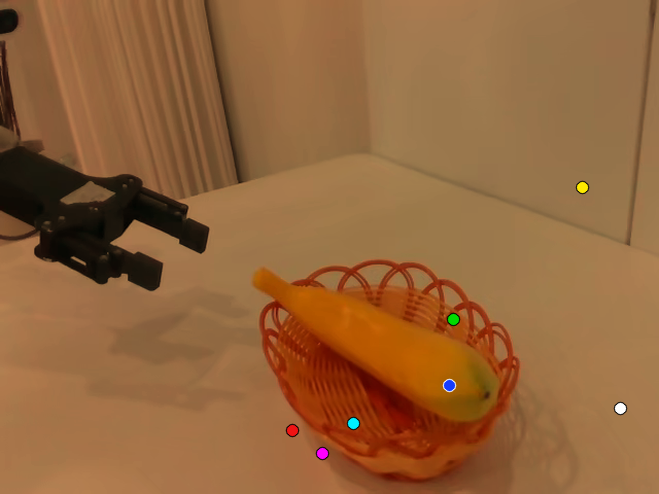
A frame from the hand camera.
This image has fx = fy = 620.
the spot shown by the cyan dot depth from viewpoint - 336 mm.
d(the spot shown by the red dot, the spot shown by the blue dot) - 109 mm.
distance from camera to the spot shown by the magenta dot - 329 mm.
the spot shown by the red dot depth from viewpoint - 347 mm.
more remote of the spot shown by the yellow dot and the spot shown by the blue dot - The spot shown by the yellow dot.
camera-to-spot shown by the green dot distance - 374 mm.
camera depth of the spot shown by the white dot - 336 mm.
